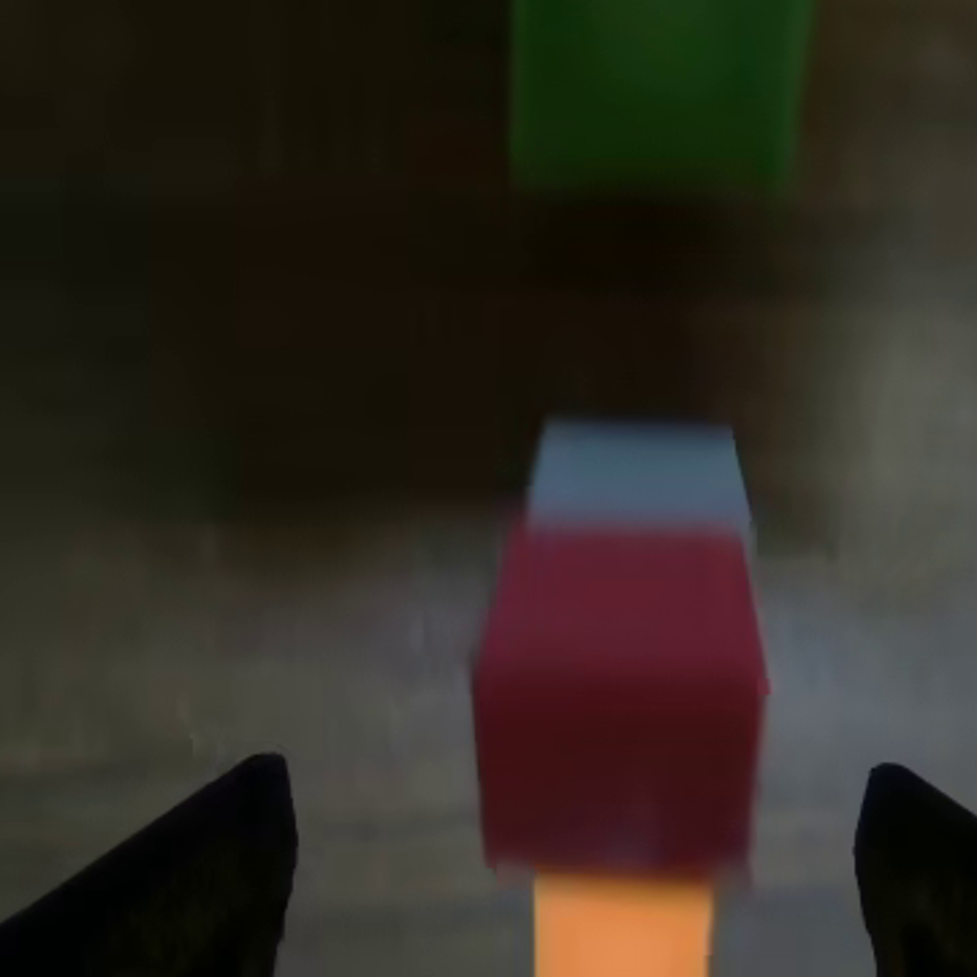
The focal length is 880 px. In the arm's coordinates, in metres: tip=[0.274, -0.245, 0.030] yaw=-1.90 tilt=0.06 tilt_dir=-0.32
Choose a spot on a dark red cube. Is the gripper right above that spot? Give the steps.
Dark red cube: pixel (617, 712)
Where the gripper would land: (566, 815)
Offset right in the image ≈ 0.006 m
Offset up in the image ≈ 0.023 m
Image right, in the arm's axes = (cos(yaw), sin(yaw)) = (cos(-1.90), sin(-1.90)) = (-0.323, -0.946)
Image up, in the arm's axes = (-sin(yaw), cos(yaw)) = (0.946, -0.323)
Move = offset right × image right + offset up × image up = 0.006 × (-0.323, -0.946) + 0.023 × (0.946, -0.323) = (0.020, -0.013) m
New position = tip + move = (0.274, -0.245) + (0.020, -0.013) = (0.294, -0.258) m
Length of the move = √(0.020² + (-0.013)²) = 0.024 m
Lined up (within 0.02 m)? 0.024 ≥ 0.02, so no
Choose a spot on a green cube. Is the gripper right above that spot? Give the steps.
Green cube: pixel (658, 96)
Where the gripper would land: (566, 815)
Offset right in the image ≈ 0.009 m
Offset up in the image ≈ 0.072 m
Image right, in the arm's axes = (cos(yaw), sin(yaw)) = (cos(-1.90), sin(-1.90)) = (-0.323, -0.946)
Image up, in the arm's axes = (-sin(yaw), cos(yaw)) = (0.946, -0.323)
Move = offset right × image right + offset up × image up = 0.009 × (-0.323, -0.946) + 0.072 × (0.946, -0.323) = (0.065, -0.032) m
New position = tip + move = (0.274, -0.245) + (0.065, -0.032) = (0.339, -0.277) m
Length of the move = √(0.065² + (-0.032)²) = 0.072 m
Lined up (within 0.02 m)? 0.072 ≥ 0.02, so no
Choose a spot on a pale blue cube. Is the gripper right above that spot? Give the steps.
Pale blue cube: pixel (639, 481)
Where the gripper would land: (566, 815)
Offset right in the image ≈ 0.008 m
Offset up in the image ≈ 0.029 m
Image right, in the arm's axes = (cos(yaw), sin(yaw)) = (cos(-1.90), sin(-1.90)) = (-0.323, -0.946)
Image up, in the arm's axes = (-sin(yaw), cos(yaw)) = (0.946, -0.323)
Move = offset right × image right + offset up × image up = 0.008 × (-0.323, -0.946) + 0.029 × (0.946, -0.323) = (0.025, -0.017) m
New position = tip + move = (0.274, -0.245) + (0.025, -0.017) = (0.299, -0.262) m
Length of the move = √(0.025² + (-0.017)²) = 0.030 m
Lined up (within 0.02 m)? 0.030 ≥ 0.02, so no
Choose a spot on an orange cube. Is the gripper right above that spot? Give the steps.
Orange cube: pixel (625, 932)
Where the gripper would land: (566, 815)
Offset right in the image ≈ 0.008 m
Offset up in the image ≈ -0.034 m
Image right, in the arm's axes = (cos(yaw), sin(yaw)) = (cos(-1.90), sin(-1.90)) = (-0.323, -0.946)
Image up, in the arm's axes = (-sin(yaw), cos(yaw)) = (0.946, -0.323)
Move = offset right × image right + offset up × image up = 0.008 × (-0.323, -0.946) + (-0.034) × (0.946, -0.323) = (-0.035, 0.003) m
New position = tip + move = (0.274, -0.245) + (-0.035, 0.003) = (0.239, -0.242) m
Length of the move = √((-0.035)² + 0.003²) = 0.035 m
Lined up (within 0.02 m)? 0.035 ≥ 0.02, so no
